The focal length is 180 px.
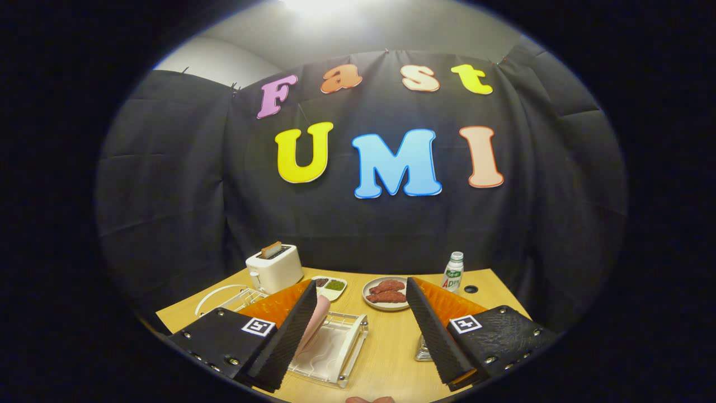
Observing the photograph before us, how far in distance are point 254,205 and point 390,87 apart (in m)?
0.951

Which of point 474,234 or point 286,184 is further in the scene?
point 286,184

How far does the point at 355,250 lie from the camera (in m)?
0.751

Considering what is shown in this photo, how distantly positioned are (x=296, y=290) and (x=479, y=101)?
1.035m

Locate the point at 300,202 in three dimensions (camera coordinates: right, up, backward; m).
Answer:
(-0.281, 0.031, -0.780)

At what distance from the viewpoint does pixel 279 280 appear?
51.8 centimetres

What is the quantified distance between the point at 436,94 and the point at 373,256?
0.899 meters

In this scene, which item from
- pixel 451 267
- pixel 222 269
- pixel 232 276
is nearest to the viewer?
pixel 451 267

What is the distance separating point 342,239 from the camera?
29.83 inches

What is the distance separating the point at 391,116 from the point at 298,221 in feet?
2.220

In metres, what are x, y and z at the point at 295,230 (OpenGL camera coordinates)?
(-0.311, -0.114, -0.790)

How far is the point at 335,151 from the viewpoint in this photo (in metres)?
0.751

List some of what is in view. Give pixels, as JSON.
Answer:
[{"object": "white dish rack", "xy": [330, 349]}, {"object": "pink plate", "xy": [314, 324]}, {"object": "worktop", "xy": [386, 347]}]

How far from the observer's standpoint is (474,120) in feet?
2.050

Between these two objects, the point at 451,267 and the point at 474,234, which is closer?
the point at 451,267

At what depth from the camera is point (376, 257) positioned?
738mm

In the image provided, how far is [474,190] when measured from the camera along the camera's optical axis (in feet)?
2.132

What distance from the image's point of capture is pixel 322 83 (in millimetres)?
738
